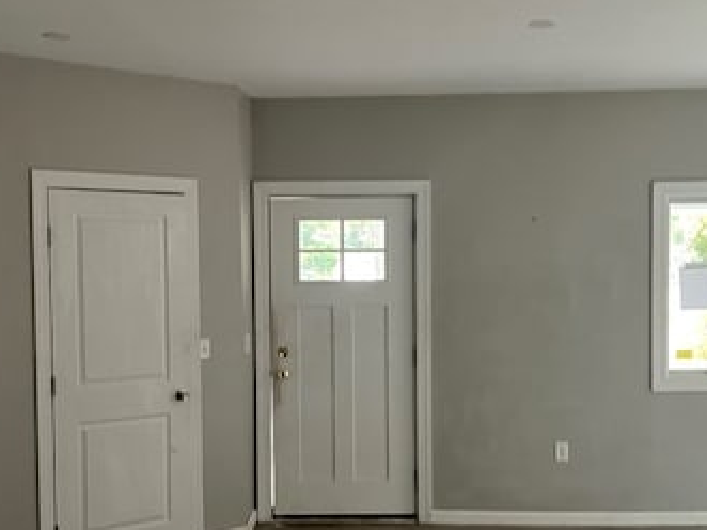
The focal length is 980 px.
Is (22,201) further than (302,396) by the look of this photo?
No

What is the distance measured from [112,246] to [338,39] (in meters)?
1.50

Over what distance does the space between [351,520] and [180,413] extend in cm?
137

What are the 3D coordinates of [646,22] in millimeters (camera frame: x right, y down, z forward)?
(1205, -992, 4173)

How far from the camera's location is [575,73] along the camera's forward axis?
5.23 meters

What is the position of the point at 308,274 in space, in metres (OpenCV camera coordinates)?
(-0.27, 0.06, 5.84)

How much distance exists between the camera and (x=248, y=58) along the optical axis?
4718 mm

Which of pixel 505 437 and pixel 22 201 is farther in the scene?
pixel 505 437

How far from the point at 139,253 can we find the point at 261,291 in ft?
3.35

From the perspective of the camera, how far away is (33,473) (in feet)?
14.8

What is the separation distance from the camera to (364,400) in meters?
5.80

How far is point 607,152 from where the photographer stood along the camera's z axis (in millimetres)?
5736

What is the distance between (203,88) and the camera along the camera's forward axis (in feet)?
17.2

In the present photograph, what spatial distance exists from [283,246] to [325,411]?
101 cm

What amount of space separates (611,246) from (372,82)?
1.67m

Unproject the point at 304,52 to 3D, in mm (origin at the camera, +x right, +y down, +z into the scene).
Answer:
(-226, -966, 4608)

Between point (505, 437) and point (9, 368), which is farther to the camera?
point (505, 437)

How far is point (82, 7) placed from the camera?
3790 millimetres

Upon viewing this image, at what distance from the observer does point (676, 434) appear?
567 cm

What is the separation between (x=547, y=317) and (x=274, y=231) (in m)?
1.67

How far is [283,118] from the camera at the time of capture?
5818 mm
